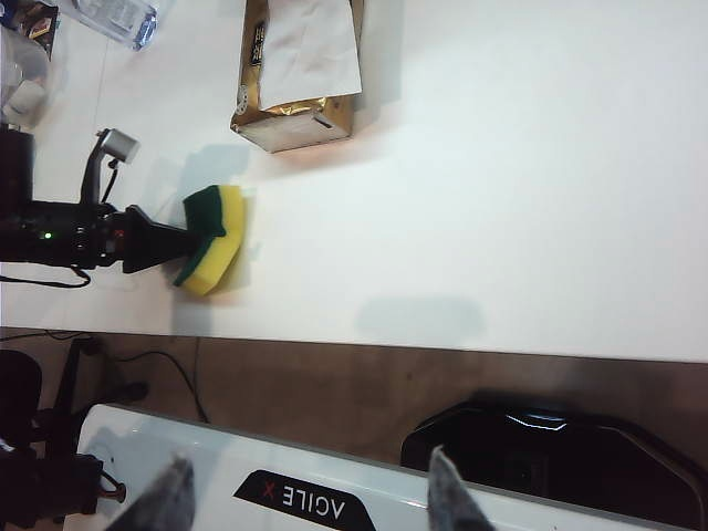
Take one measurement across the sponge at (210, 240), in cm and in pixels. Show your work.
Actual size ≈ 10.6 cm
Edges: (204, 294), (217, 186)
Size in the image = √((217 − 204)² + (294 − 186)²) = 109 px
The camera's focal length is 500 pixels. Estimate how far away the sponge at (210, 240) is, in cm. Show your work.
Depth = focal length × actual size / size in the image = 500 × 10.6 / 109 = 48.6 cm
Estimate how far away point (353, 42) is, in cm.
39.4
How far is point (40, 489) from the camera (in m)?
0.477
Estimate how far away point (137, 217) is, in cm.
46.8
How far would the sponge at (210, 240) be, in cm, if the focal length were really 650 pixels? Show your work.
Depth = focal length × actual size / size in the image = 650 × 10.6 / 109 = 63.2 cm
